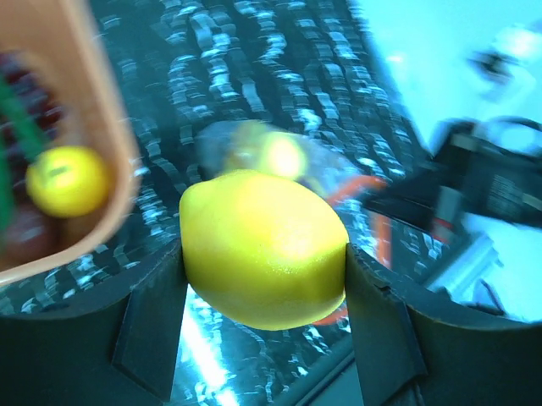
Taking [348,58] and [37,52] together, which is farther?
[348,58]

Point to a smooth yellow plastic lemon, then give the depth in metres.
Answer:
(258,245), 0.115 metres

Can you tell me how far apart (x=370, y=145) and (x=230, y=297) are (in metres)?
0.578

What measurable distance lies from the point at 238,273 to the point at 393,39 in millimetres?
788

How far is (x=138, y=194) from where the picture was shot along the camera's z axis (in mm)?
425

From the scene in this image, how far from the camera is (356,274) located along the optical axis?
106 millimetres

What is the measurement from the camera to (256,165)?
0.380 meters

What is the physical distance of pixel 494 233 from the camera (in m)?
0.750

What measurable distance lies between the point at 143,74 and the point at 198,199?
1.318 ft

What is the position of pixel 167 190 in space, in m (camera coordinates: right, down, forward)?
(-0.141, -0.021, 0.443)

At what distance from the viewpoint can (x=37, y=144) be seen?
0.319 meters

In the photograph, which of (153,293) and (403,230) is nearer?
(153,293)

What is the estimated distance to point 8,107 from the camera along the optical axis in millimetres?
309

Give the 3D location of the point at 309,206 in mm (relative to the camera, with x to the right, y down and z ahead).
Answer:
(14, 0, 128)

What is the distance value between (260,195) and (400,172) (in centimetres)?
60.1

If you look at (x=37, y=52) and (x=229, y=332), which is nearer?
(x=37, y=52)

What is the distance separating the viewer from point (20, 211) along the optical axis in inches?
11.93

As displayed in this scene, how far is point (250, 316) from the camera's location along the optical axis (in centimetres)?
12.1
